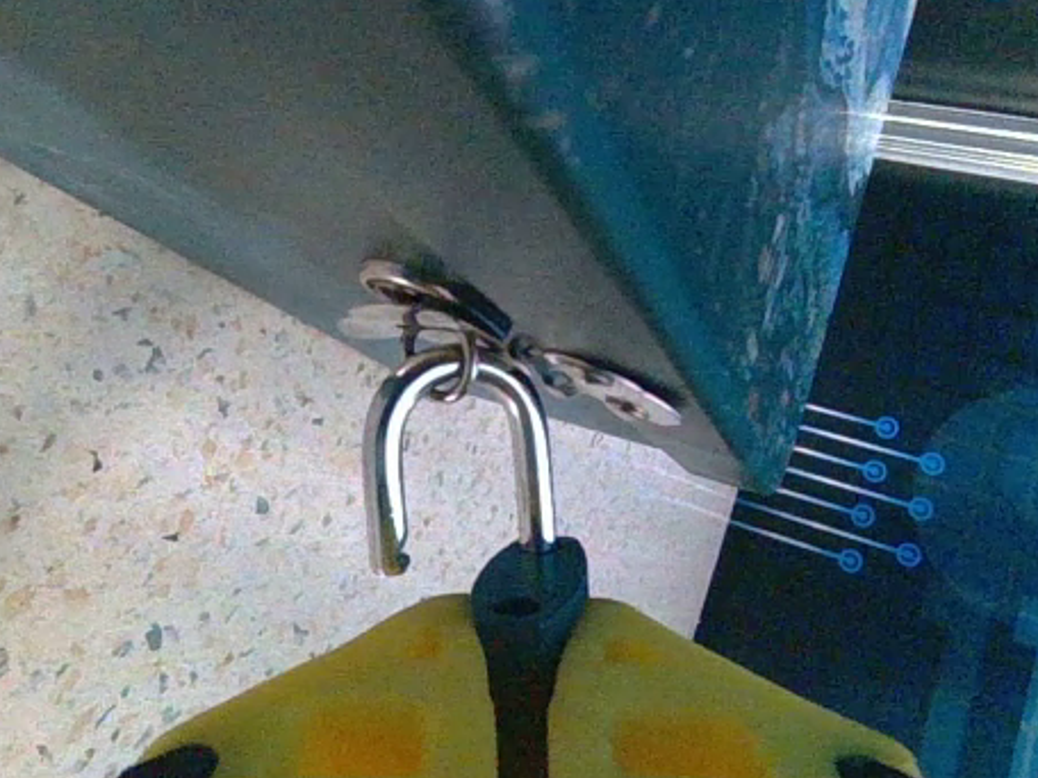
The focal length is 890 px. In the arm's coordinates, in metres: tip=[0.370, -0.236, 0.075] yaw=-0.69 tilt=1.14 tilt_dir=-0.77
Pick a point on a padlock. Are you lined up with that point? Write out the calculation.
Padlock: at (529, 469)
Where the gripper would land, going straight down: (95, 483)
Offset right in the picture ≈ 0.011 m
Offset up in the picture ≈ 0.015 m
Picture right, in the arm's axes = (cos(yaw), sin(yaw)) = (cos(-0.69), sin(-0.69)) = (0.771, -0.637)
Picture up, in the arm's axes = (-sin(yaw), cos(yaw)) = (0.637, 0.771)
Move = offset right * picture right + offset up * picture up = 0.011 * (0.771, -0.637) + 0.015 * (0.637, 0.771) = (0.018, 0.005) m
Goal = tip + move = (0.370, -0.236) + (0.018, 0.005) = (0.388, -0.231) m
Length of the move = sqrt(0.018^2 + 0.005^2) = 0.019 m
Lined up (within 0.02 m)? 0.019 < 0.02, so yes
